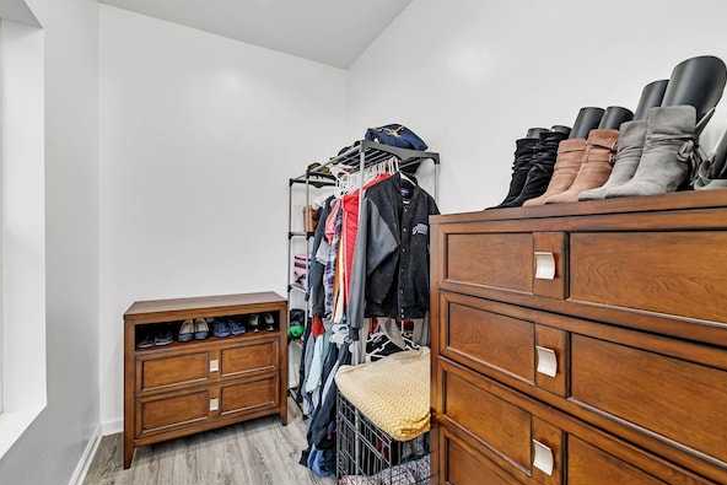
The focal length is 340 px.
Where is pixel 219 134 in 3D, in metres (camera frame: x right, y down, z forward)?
(-1.05, -0.79, 2.43)

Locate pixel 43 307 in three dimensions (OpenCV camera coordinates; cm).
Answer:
(-122, 25, 128)

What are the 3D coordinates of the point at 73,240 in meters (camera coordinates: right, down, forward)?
(-1.42, -0.01, 1.64)

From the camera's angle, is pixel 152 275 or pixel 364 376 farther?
pixel 152 275

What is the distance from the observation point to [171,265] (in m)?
2.30

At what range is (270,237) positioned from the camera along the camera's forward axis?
261 centimetres

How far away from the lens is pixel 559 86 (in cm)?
126

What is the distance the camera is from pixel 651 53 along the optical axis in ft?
3.29

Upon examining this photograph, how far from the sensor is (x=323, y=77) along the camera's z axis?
2.83m

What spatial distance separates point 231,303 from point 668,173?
2.14 metres

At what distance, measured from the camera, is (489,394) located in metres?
0.87

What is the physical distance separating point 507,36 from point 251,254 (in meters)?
2.08

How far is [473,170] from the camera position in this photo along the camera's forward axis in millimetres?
1631

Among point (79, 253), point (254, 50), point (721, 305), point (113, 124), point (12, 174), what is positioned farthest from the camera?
point (254, 50)

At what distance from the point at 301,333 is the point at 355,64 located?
2.20 metres

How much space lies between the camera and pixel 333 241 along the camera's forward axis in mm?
1870

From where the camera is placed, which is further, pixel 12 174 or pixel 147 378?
pixel 147 378

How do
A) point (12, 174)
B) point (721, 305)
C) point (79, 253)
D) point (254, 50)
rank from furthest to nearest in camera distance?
point (254, 50), point (79, 253), point (12, 174), point (721, 305)

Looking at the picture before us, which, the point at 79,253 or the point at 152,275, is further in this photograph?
the point at 152,275

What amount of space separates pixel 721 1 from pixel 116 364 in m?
3.17

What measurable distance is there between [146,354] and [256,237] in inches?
40.5

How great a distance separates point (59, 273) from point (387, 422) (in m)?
1.51

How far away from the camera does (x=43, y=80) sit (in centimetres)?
131
